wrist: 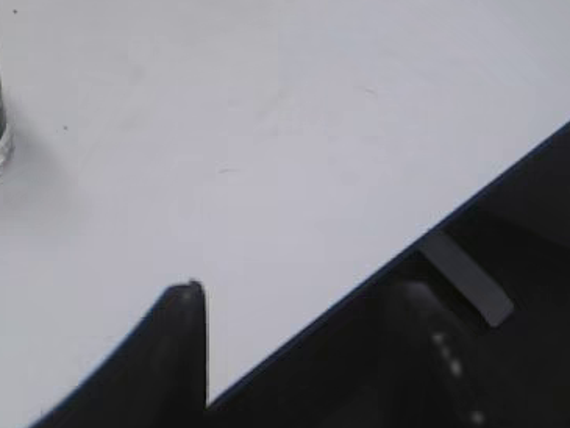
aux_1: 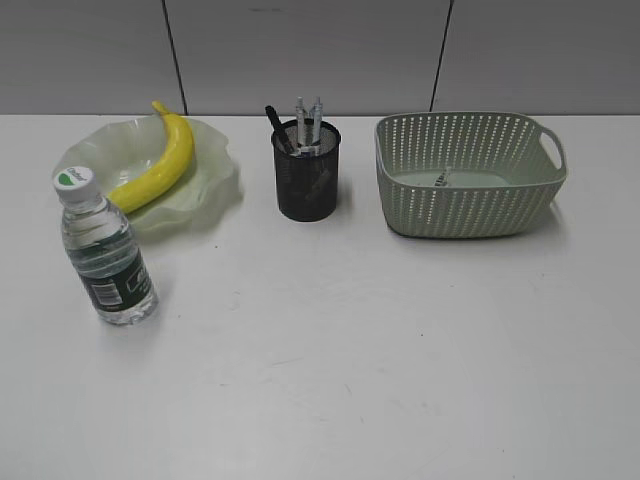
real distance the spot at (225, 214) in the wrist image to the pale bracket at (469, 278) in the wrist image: 90.6 cm
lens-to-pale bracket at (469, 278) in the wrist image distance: 125.5 cm
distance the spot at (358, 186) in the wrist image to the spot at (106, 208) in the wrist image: 14.1 cm
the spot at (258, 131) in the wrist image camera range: 45.1 cm
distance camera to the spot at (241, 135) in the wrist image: 44.8 cm
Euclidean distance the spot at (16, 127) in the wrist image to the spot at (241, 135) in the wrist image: 12.6 cm
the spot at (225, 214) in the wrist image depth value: 41.6 cm
